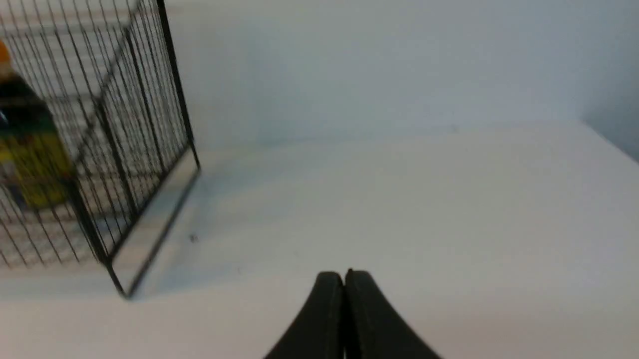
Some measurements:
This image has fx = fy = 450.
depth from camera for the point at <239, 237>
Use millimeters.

422 millimeters

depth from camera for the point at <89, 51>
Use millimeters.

516 millimeters

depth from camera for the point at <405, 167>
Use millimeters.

514 millimeters

